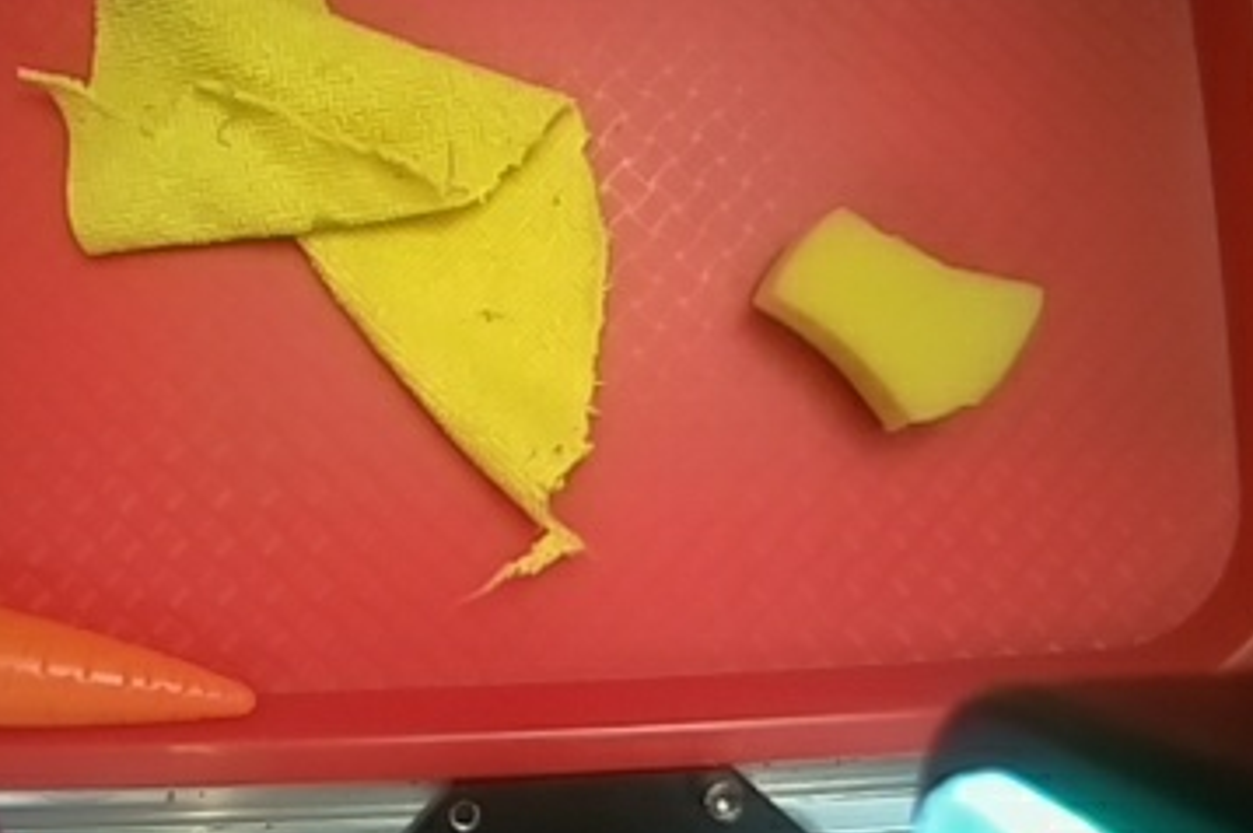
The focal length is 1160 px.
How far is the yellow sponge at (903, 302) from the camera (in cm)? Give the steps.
Actual size ≈ 5.9 cm
Endpoints: (818, 224), (996, 388)
Size in pixels = √((996 - 818)² + (388 - 224)²) = 242 px
Depth = focal length × actual size / size in pixels = 1160 × 5.9 / 242 = 28.3 cm
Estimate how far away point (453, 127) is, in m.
0.289
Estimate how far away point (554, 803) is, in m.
0.264
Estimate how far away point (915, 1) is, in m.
0.293
